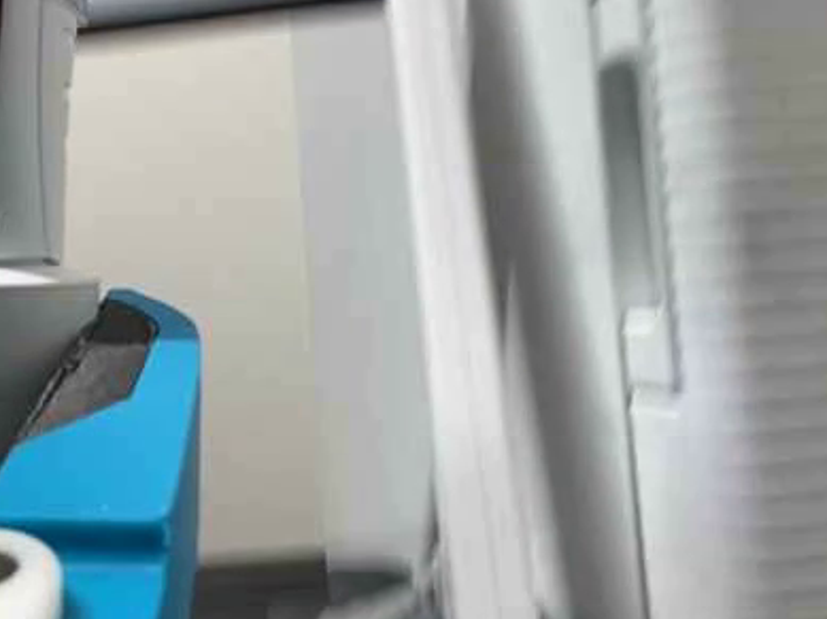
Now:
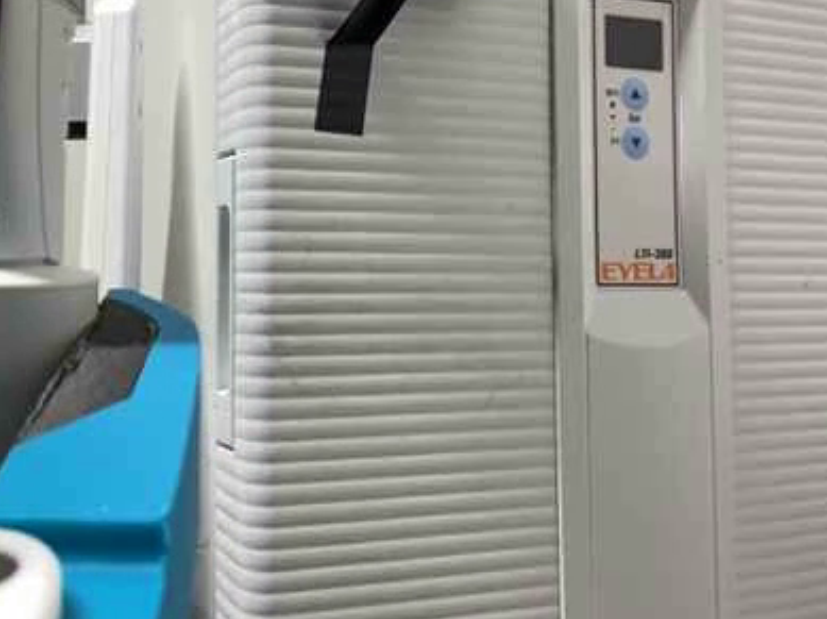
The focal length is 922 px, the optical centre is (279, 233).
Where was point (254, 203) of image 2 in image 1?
[690, 39]
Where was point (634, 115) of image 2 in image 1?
out of view
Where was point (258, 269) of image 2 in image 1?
[705, 135]
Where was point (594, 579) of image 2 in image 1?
out of view
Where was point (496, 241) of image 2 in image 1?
out of view
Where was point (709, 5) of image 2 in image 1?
out of view
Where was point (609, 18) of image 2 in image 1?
out of view
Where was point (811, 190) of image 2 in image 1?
out of view
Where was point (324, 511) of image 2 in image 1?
out of view
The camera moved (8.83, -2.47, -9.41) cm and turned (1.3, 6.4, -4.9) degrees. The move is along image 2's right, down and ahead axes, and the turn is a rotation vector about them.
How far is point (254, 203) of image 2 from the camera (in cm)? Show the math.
Same point in image 1: (690, 39)
Lens distortion: small
With the camera's turn undone = (690, 39) rotated by (-1.3, -6.4, 4.9) degrees = (584, 98)
Shift in x = 584 − 254 = 330 px
Pixels from centre = 584 − 279 = 305 px
Depth = (focal length × move right − pixels from centre × move ahead) / shift = (922 × 8.83 − 305 × (-9.41)) / 330 = (8141.26 − (-2870.05)) / 330 = 11011.31 / 330 = 33.4 cm
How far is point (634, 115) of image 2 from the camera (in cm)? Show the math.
Same point in image 1: out of view, so can't triangulate
Depth ≈ 37.8 cm
